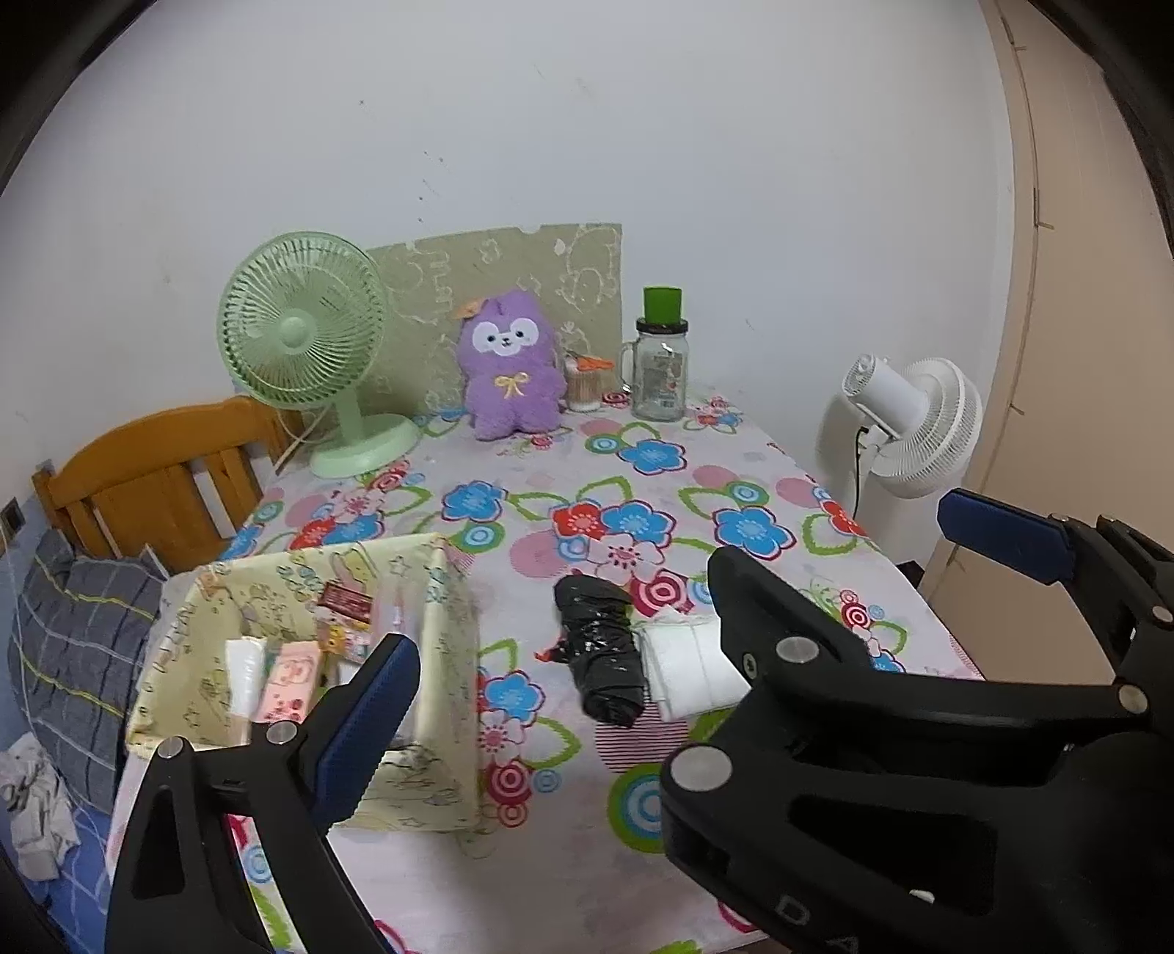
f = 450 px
(1) the depth at the black plastic-wrapped roll at (x=596, y=643)?
Solution: Its depth is about 286 mm.
(2) For my lab report, what is the width of the purple plush toy at (x=515, y=389)?
Solution: I'd put it at 127 mm.
(3) How much is the distance from the purple plush toy at (x=515, y=389) to the black plastic-wrapped roll at (x=596, y=643)?
Solution: Around 394 mm.
